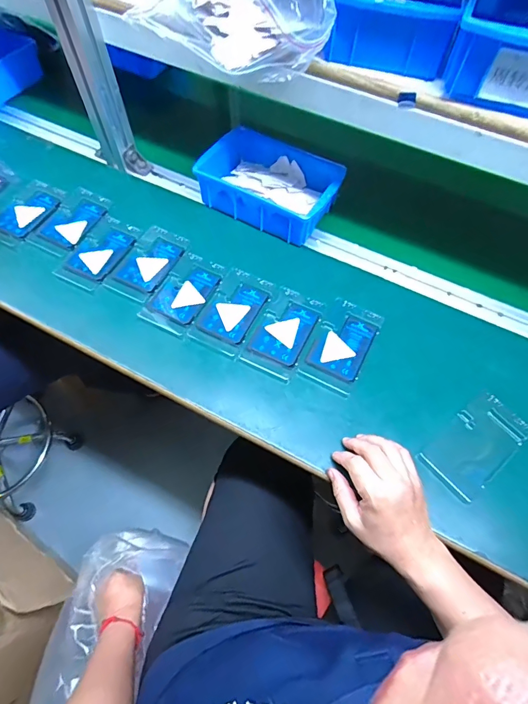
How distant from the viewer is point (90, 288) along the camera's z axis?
0.564 metres

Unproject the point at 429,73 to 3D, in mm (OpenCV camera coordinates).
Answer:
(171, -287, 414)

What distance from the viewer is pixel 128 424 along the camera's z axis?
1.129 metres

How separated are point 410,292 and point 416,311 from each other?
0.126ft

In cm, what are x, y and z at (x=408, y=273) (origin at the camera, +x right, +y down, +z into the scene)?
(21.4, -11.6, 59.2)

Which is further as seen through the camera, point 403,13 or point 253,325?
point 253,325

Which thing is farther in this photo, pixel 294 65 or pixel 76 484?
pixel 76 484

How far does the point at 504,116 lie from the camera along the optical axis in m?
0.394

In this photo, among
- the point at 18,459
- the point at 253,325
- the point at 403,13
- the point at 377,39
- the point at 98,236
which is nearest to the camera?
the point at 403,13

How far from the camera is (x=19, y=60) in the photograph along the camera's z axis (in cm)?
73.2

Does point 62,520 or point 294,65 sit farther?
point 62,520

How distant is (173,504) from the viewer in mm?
1100

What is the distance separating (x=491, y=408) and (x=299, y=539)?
0.322 metres

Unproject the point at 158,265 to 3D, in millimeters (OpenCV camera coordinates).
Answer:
(-153, -125, 580)

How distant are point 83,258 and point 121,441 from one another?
68.7 cm

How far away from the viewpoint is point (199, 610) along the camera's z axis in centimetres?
48.7

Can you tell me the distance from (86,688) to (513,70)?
0.748 m

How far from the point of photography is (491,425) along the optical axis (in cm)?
48.1

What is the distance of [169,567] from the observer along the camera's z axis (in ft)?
2.329

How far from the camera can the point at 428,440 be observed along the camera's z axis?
1.558ft

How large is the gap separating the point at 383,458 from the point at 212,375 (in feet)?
0.739

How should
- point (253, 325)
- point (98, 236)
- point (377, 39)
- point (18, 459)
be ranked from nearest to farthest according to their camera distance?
point (377, 39)
point (253, 325)
point (98, 236)
point (18, 459)

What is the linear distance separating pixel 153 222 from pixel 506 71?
46.6 centimetres
